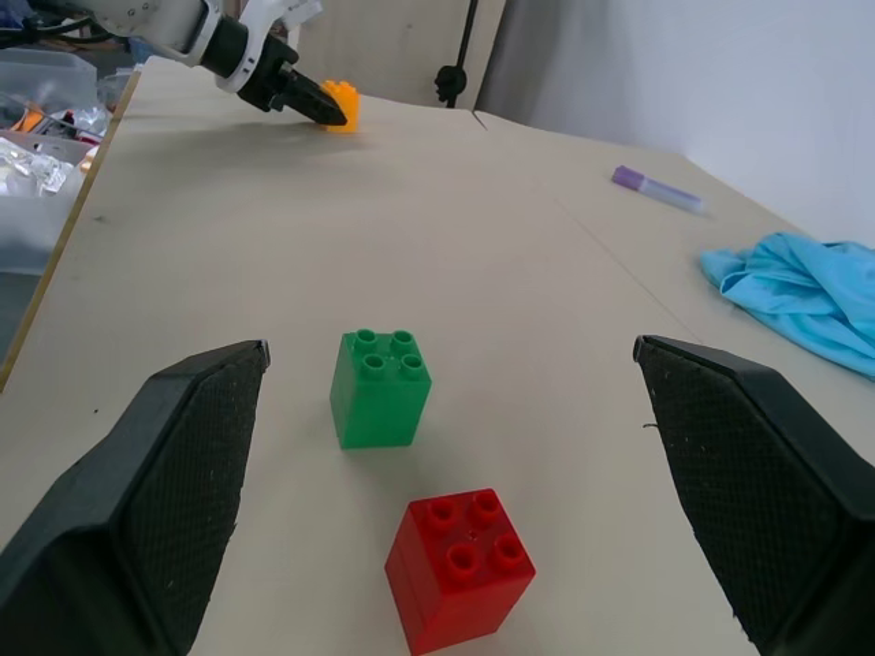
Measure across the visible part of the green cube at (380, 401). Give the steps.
True span ≈ 4.8 cm
Edges: (380, 334), (380, 447)
Apparent span = 447 - 334 = 113 px
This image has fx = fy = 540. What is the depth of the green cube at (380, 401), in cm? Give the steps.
Distance from the camera = focal length · true span / apparent span = 540 · 4.8 / 113 = 22.9 cm
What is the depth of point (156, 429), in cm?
6.5
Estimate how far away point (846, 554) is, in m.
0.06
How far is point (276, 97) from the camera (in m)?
0.47
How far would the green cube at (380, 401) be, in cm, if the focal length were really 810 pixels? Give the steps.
Distance from the camera = focal length · true span / apparent span = 810 · 4.8 / 113 = 34.4 cm
